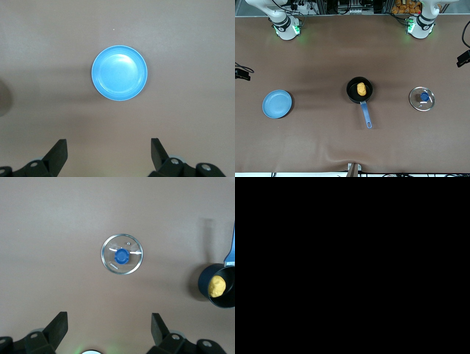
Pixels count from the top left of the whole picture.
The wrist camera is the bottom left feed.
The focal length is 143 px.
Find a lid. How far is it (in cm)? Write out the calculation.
Position in the image: (122, 254)
Opposite edges: (101, 254), (142, 254)
Apparent size = 142 − 101 = 41 px
True size ≈ 17.3 cm
Depth = focal length × true size / apparent size = 143 × 17.3 / 41 = 60.3 cm
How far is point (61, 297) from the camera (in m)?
0.65
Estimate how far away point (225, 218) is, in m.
0.56
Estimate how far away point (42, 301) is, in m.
0.66
